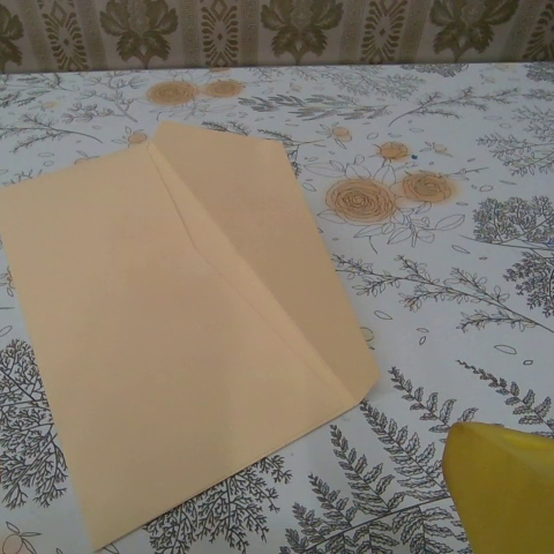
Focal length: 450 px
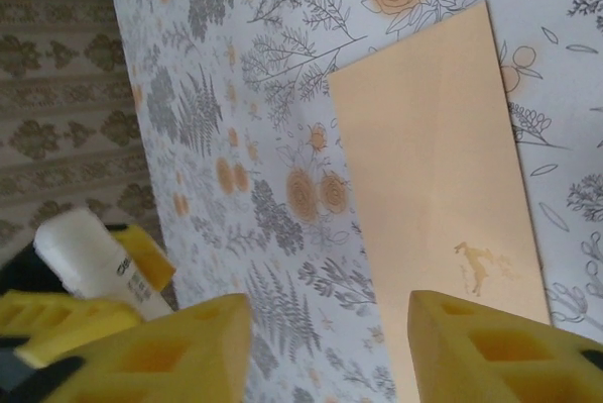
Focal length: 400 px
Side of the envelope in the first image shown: left.
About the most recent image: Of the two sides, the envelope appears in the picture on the right.
